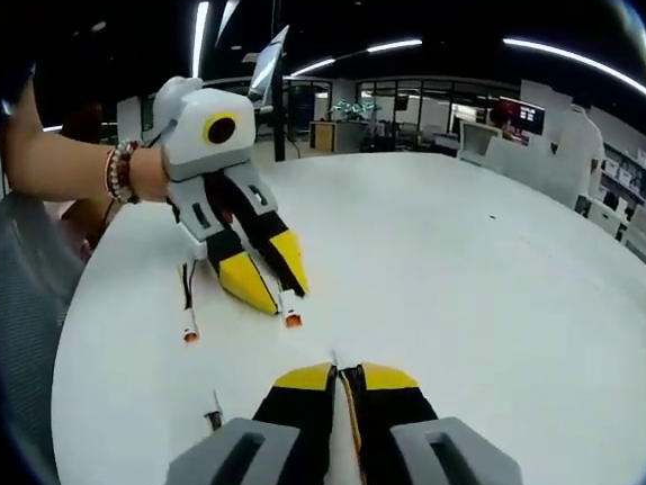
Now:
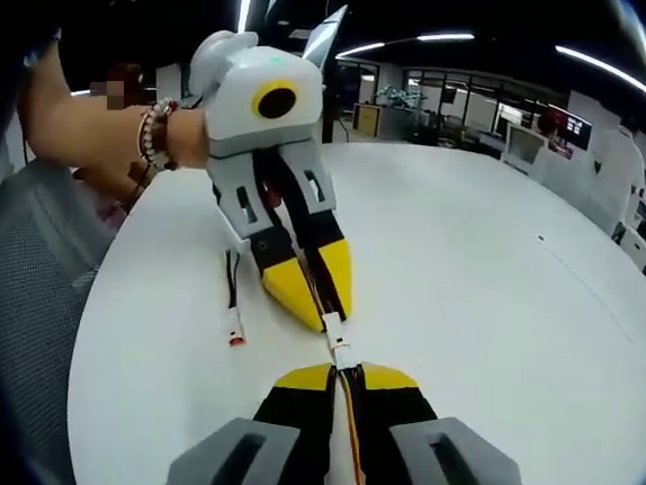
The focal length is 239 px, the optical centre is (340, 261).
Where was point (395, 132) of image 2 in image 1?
[352, 145]
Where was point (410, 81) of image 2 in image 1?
[363, 94]
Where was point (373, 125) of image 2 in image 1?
[329, 141]
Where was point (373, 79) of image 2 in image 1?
[326, 96]
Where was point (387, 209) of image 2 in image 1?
[335, 210]
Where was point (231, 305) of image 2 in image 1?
[186, 307]
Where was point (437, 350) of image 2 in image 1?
[390, 325]
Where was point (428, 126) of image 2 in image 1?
[384, 136]
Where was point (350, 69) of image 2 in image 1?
[304, 88]
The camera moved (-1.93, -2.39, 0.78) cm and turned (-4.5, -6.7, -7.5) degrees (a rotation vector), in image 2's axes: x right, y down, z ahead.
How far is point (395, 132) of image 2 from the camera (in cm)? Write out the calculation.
Match in image 1: (352, 145)
Lens distortion: too large to triangulate
Depth ≈ 444.9 cm
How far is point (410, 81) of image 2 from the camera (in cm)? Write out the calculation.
Match in image 1: (363, 94)
Lens distortion: too large to triangulate
Depth ≈ 457.7 cm
